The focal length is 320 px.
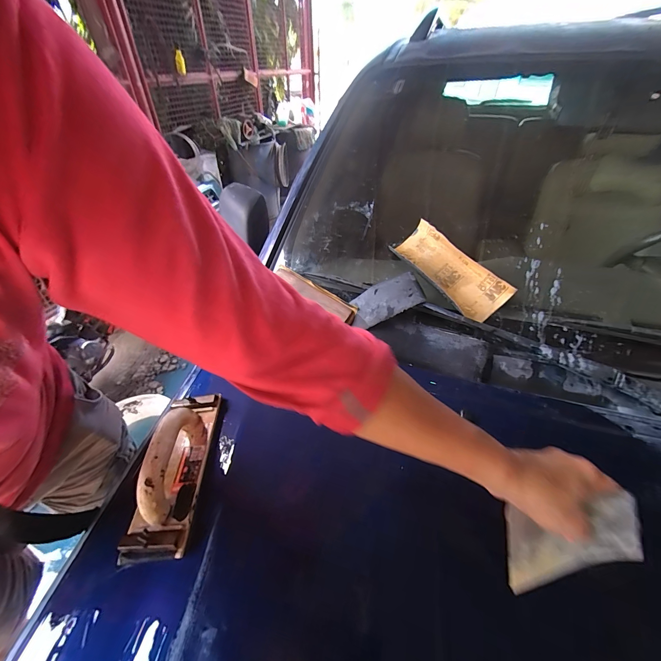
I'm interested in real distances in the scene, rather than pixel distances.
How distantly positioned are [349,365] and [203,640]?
328mm

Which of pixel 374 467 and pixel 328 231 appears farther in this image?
pixel 328 231

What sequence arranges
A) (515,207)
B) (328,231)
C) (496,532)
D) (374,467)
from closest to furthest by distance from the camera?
(496,532) → (374,467) → (328,231) → (515,207)

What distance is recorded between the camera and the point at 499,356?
0.593 metres

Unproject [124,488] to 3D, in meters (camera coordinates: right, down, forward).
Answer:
(-0.325, 0.250, 0.498)

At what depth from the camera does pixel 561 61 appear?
0.818 m

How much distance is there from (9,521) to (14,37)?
1.511 ft

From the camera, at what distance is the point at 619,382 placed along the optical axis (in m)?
0.517

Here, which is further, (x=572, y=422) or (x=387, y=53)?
(x=387, y=53)

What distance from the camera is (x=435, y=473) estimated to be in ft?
1.644

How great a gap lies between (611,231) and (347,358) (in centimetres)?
192.0

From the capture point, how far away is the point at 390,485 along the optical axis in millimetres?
517

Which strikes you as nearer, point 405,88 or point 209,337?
point 209,337

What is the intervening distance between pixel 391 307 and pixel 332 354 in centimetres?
38.4

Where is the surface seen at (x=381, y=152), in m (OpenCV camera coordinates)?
(0.264, -0.926, 1.643)

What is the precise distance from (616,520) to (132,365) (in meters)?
2.865

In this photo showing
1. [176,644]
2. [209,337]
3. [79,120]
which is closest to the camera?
[79,120]

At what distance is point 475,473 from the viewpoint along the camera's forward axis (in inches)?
12.14

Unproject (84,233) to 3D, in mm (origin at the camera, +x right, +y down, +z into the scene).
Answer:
(-117, -46, 150)

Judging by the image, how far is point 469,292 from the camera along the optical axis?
63.9cm

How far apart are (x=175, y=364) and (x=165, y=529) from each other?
2.300m

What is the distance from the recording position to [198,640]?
324 millimetres

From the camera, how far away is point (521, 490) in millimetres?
299
